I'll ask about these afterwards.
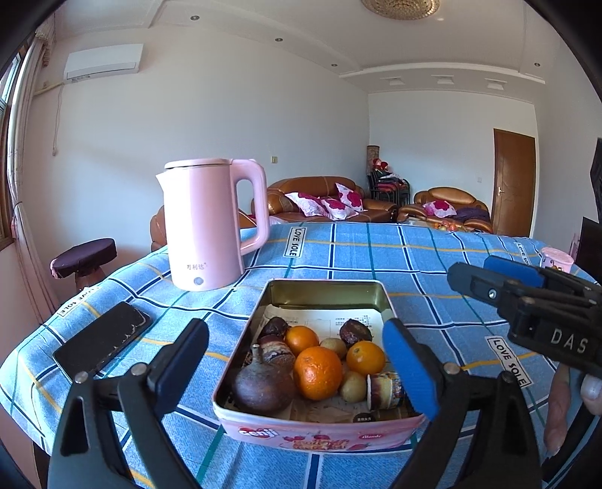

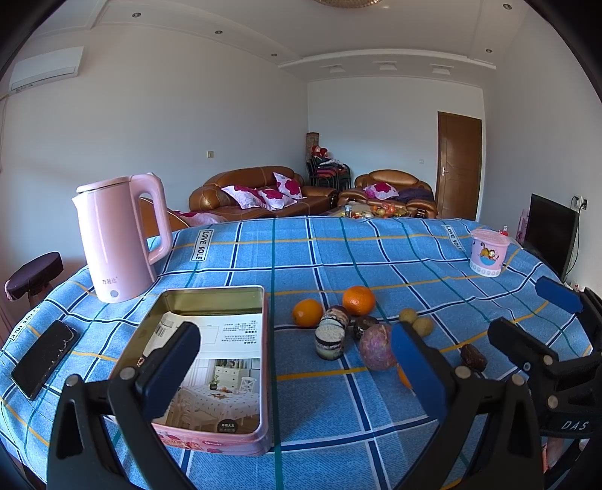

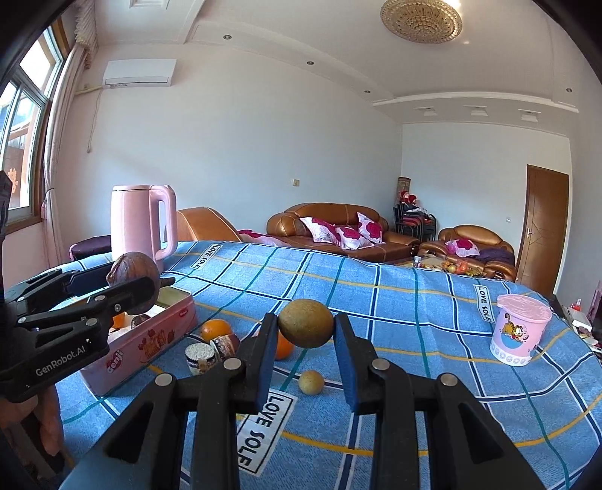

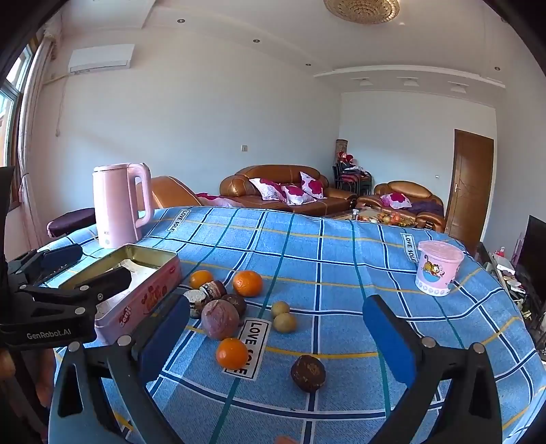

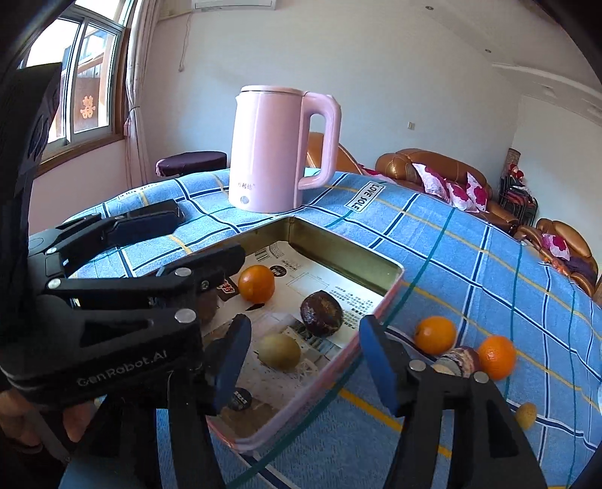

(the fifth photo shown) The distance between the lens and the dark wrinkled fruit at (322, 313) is 17 centimeters.
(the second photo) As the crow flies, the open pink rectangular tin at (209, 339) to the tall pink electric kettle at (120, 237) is 24 centimeters.
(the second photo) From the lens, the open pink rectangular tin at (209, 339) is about 26 centimeters away.
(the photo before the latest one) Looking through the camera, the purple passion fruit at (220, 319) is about 21 centimeters away.
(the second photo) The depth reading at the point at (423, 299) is 32 centimeters.
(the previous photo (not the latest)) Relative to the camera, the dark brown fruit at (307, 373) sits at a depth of 17 centimeters.
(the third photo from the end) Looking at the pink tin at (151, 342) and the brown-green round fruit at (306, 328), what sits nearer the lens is the brown-green round fruit.
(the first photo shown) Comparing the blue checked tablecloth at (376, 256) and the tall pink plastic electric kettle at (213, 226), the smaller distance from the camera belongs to the tall pink plastic electric kettle.
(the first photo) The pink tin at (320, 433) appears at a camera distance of 11 centimeters.
